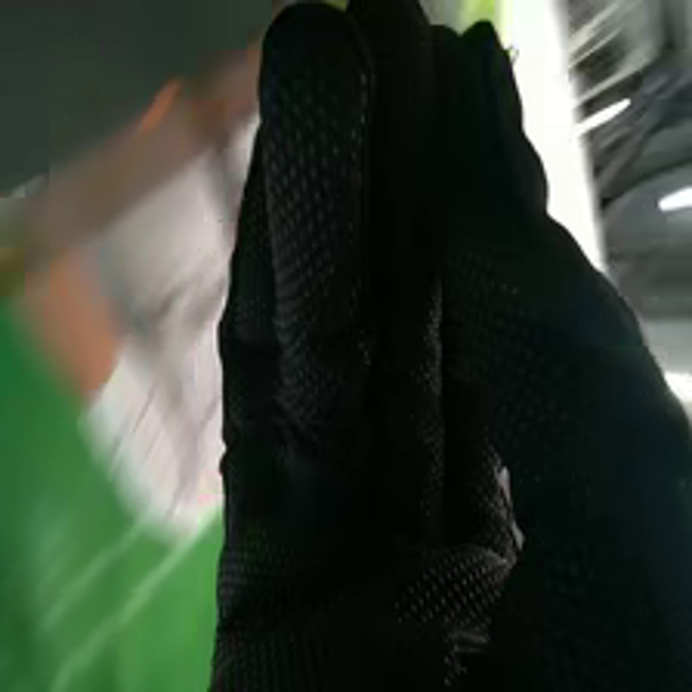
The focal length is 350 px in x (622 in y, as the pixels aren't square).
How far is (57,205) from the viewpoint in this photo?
25.8 centimetres

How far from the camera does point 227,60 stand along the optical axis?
0.259 meters

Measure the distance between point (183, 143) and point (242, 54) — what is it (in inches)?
3.89

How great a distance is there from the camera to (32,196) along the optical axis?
0.742 feet

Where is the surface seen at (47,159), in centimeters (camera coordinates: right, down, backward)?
(-18.1, -6.2, -20.7)

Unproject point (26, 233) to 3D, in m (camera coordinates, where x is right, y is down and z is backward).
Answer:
(-0.238, -0.046, -0.255)

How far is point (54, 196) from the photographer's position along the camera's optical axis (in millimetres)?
245

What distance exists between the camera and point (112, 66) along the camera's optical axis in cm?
18.3

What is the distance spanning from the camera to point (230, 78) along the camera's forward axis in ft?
0.947

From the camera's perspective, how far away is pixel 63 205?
264 mm

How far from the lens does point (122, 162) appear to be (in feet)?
0.896

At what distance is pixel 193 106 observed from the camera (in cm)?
28.2

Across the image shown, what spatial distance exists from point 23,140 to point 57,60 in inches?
1.85

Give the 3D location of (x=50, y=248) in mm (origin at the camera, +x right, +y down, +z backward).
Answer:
(-265, -47, -307)
